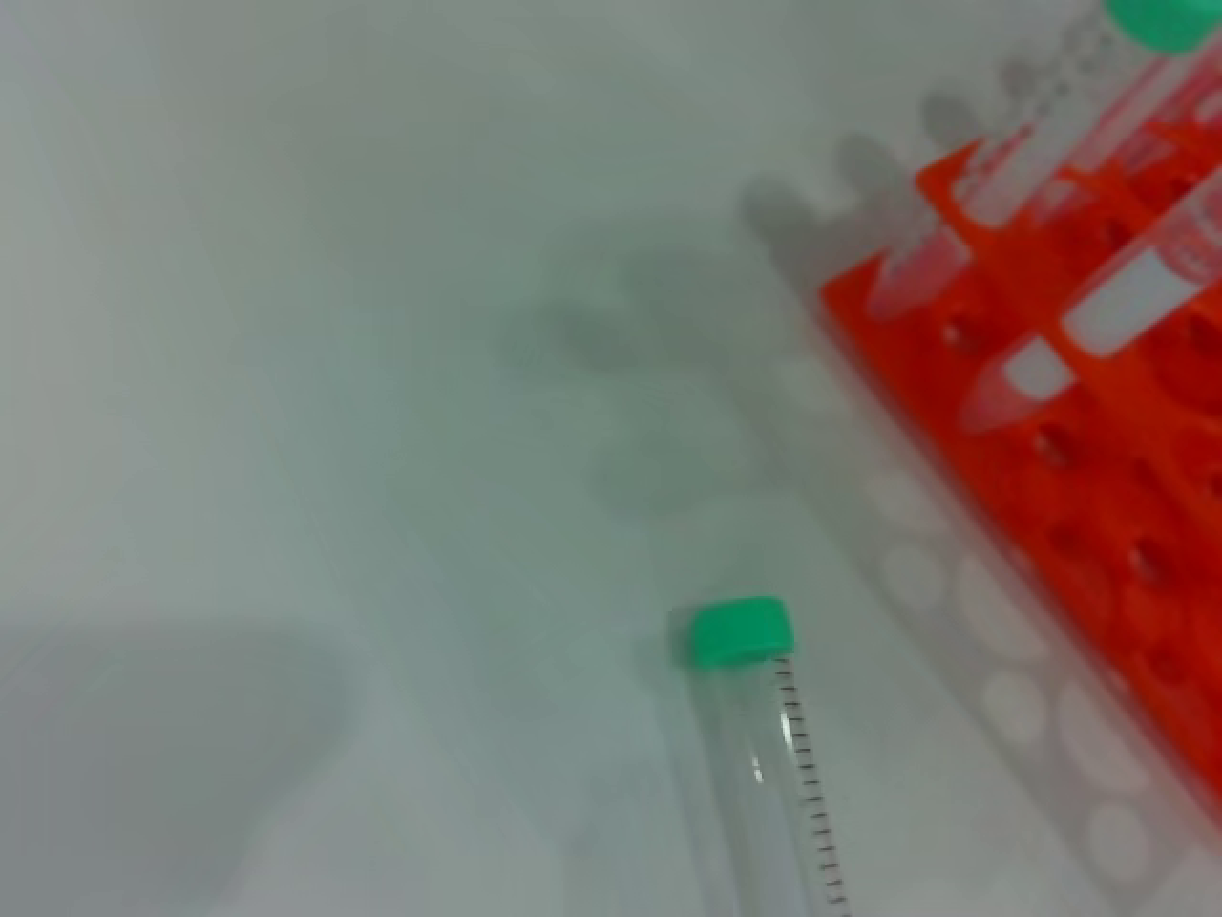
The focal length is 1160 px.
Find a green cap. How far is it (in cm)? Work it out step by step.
Location: (739, 631)
Opposite edges: (691, 640), (789, 623)
Size in the image = sqrt((789 - 691)^2 + (640 - 623)^2) = 99 px
Actual size: about 2.0 cm
Distance from the camera = focal length * actual size / size in the image = 1160 * 2.0 / 99 = 23.4 cm
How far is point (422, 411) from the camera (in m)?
0.24
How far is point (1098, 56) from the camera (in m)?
0.21
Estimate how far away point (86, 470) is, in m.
0.21
